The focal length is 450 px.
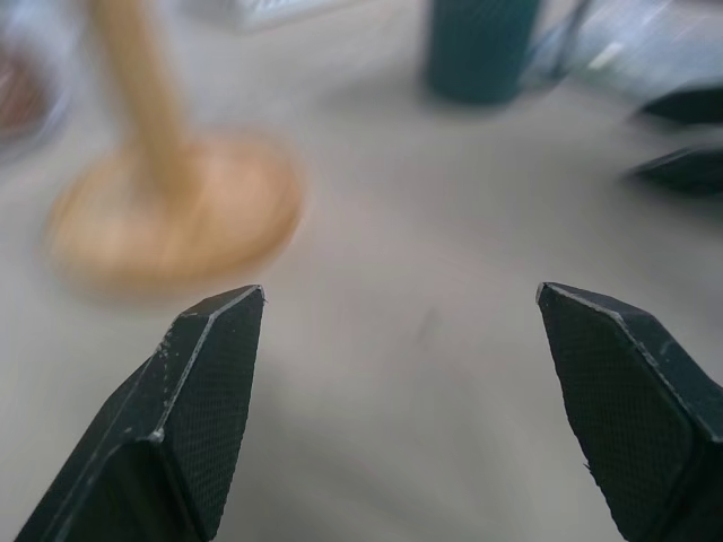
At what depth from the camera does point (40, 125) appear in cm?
26.8

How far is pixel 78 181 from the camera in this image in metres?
0.264

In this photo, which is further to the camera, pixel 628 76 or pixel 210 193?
pixel 628 76

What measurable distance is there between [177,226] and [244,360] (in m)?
0.157

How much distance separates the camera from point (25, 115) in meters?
0.258

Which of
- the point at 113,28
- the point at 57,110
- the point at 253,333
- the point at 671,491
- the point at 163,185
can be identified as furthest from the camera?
the point at 57,110

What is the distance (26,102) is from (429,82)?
0.252 metres

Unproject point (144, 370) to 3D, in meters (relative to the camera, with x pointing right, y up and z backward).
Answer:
(-0.032, -0.014, -0.065)

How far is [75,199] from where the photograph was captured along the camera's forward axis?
9.87 inches

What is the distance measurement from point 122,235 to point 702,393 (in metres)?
0.232

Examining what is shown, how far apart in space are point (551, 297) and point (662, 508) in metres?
0.042

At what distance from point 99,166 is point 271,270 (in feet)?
0.453

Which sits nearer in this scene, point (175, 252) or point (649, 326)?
point (649, 326)

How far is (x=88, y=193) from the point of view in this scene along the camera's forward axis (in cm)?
24.9

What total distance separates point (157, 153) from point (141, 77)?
0.119ft

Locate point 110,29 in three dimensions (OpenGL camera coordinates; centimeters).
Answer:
(-9.8, 9.5, -17.1)

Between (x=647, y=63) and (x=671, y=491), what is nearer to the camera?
(x=671, y=491)

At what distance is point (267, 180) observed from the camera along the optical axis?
25.5 centimetres

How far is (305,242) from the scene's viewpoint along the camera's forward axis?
0.758ft

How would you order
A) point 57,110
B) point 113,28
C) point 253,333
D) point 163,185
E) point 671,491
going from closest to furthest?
point 671,491, point 253,333, point 113,28, point 163,185, point 57,110

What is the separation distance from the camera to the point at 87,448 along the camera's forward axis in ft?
0.184

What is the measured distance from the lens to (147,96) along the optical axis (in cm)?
19.7

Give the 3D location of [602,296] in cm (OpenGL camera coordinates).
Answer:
(4.6, -0.5, -8.5)
